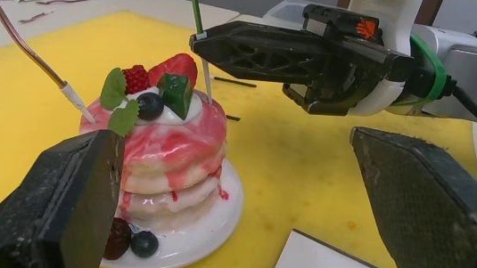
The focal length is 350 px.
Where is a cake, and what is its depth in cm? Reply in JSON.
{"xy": [173, 131], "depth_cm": 17.2}
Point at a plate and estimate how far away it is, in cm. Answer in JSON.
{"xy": [191, 244], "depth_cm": 18.2}
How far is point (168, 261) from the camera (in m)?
0.173
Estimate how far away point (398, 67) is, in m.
0.174
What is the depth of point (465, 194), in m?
0.062
